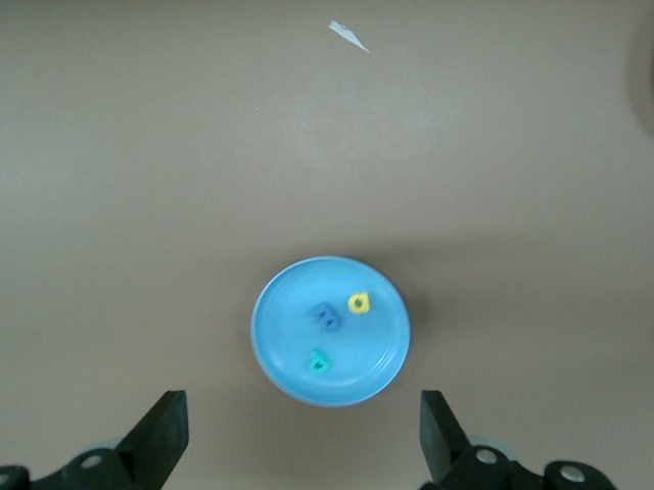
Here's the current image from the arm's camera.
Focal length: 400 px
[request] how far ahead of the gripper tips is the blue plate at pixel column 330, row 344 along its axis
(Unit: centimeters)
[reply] 34.6
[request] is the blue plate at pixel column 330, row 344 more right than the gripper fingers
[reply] Yes
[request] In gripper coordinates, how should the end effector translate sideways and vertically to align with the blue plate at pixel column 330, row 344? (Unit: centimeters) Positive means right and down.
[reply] (1.0, 9.3)
